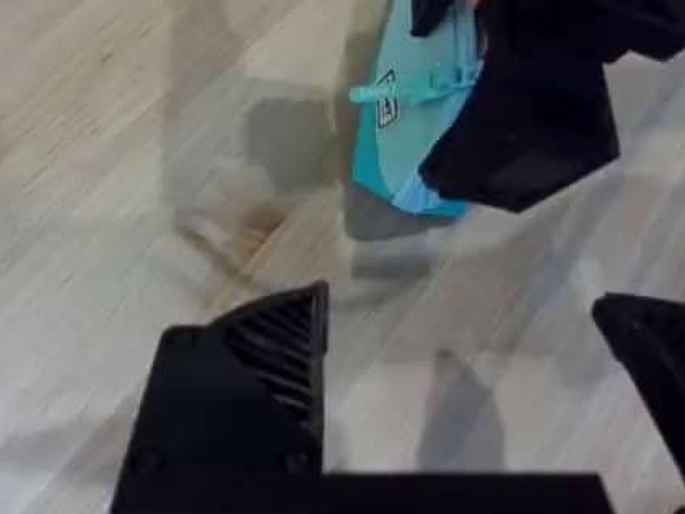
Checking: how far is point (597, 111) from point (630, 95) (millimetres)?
about 297 mm
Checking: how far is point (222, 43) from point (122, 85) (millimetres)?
about 71 mm
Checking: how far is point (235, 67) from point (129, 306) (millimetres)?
about 169 mm
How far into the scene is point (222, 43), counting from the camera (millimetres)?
about 386 mm
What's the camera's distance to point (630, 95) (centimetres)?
about 46 cm
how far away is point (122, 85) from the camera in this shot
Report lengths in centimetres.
about 36 cm
